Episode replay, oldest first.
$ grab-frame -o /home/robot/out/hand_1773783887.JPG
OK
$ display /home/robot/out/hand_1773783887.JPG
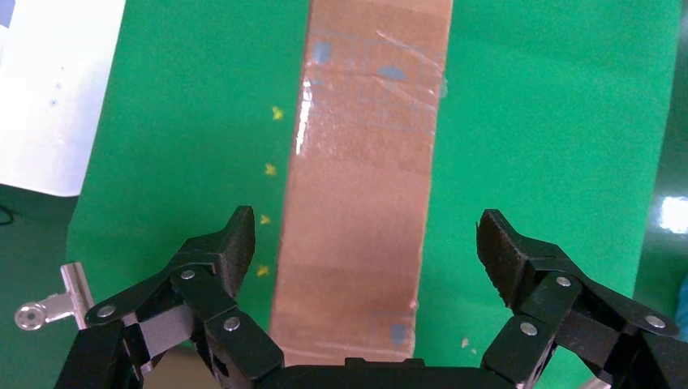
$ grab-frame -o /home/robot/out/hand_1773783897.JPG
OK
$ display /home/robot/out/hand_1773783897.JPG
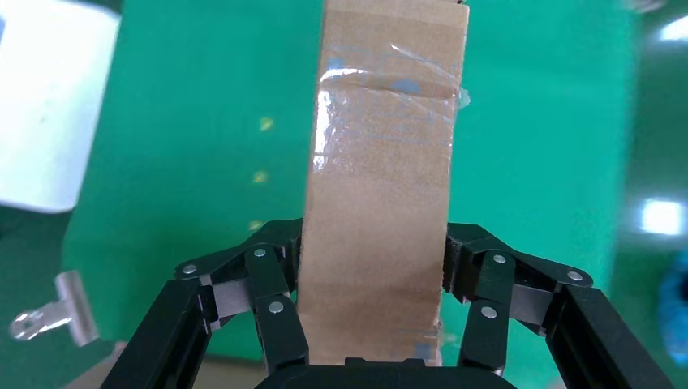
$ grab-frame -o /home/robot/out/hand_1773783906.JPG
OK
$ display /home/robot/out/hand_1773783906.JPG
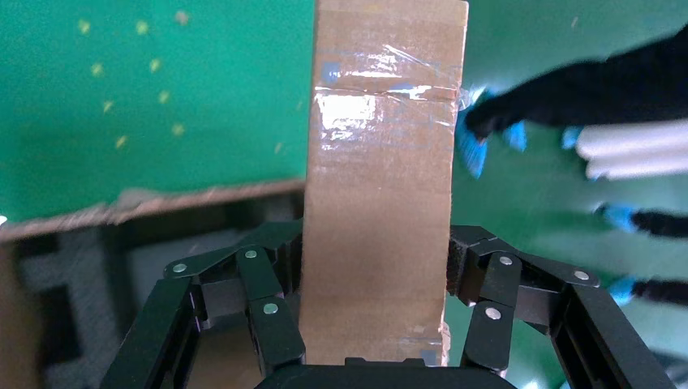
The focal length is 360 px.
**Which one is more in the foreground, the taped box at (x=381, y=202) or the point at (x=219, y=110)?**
The taped box at (x=381, y=202)

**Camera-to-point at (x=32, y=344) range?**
About 49.6 centimetres

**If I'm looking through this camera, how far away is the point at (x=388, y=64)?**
About 11.8 centimetres

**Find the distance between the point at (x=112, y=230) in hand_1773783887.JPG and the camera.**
About 37.7 centimetres

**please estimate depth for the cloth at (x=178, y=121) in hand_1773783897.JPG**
About 40.5 centimetres

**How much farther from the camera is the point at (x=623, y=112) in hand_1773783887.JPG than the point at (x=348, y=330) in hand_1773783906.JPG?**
25.6 centimetres

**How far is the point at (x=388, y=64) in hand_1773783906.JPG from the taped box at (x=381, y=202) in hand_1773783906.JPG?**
About 4.6 centimetres

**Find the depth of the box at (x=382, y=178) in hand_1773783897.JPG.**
About 12.5 centimetres

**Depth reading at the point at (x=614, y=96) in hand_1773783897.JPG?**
About 41.8 centimetres

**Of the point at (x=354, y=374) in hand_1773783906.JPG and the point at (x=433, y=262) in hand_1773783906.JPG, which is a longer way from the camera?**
The point at (x=433, y=262) in hand_1773783906.JPG

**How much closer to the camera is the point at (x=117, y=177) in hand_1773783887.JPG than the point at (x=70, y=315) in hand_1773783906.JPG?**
13.8 centimetres

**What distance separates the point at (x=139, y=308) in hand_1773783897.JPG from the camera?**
About 39.4 centimetres

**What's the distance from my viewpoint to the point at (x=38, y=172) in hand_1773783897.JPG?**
About 42.3 centimetres

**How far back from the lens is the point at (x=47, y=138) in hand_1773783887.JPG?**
About 40.7 centimetres

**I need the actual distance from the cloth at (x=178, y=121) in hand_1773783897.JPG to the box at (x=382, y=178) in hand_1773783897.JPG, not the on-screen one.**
About 35.7 centimetres

